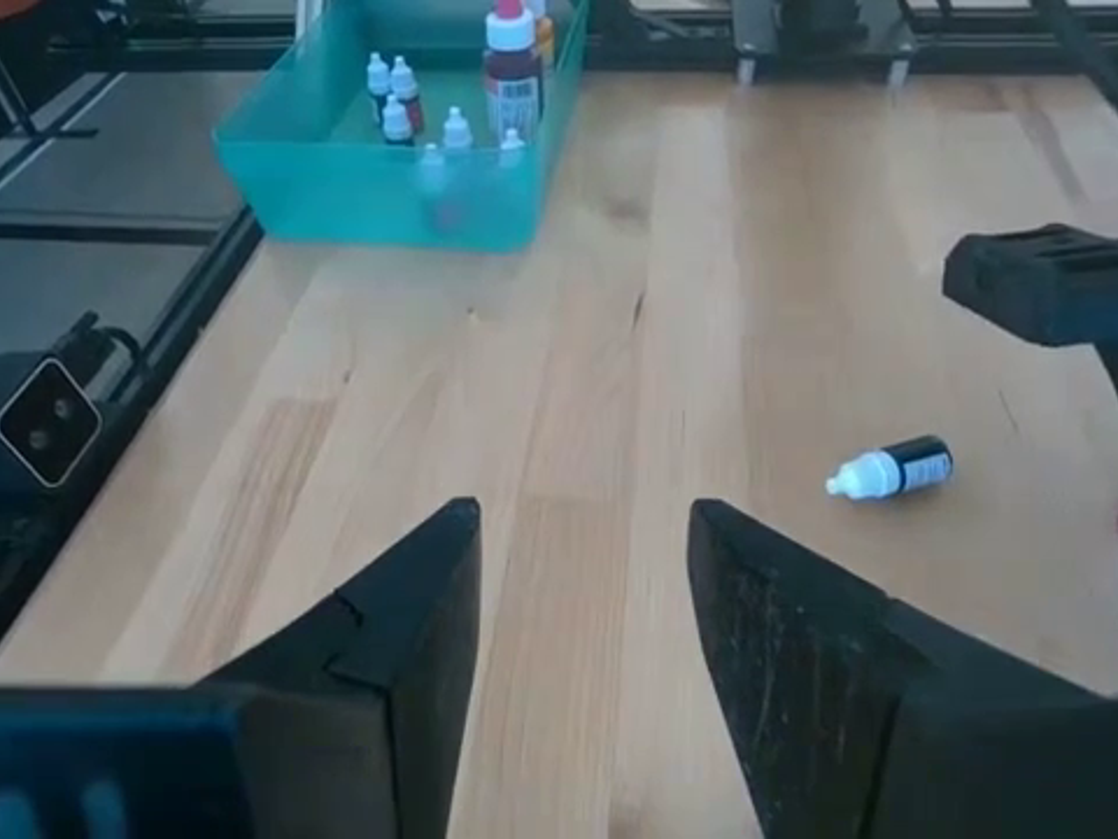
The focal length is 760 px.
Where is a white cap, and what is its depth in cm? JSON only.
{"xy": [457, 129], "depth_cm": 45.7}
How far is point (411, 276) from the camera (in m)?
0.43
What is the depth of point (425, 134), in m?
0.54
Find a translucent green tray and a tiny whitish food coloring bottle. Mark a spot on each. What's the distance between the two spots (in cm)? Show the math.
Translucent green tray: pixel (334, 189), depth ~ 42.2 cm
Tiny whitish food coloring bottle: pixel (902, 467), depth ~ 29.5 cm
Offset in the image plane ~ 29.2 cm
Depth offset = 42.2 - 29.5 = 12.7 cm
Total distance = sqrt(offset in the image plane**2 + depth offset**2) = sqrt(29.2**2 + 12.7**2) = 31.8 cm
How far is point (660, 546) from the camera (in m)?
0.30
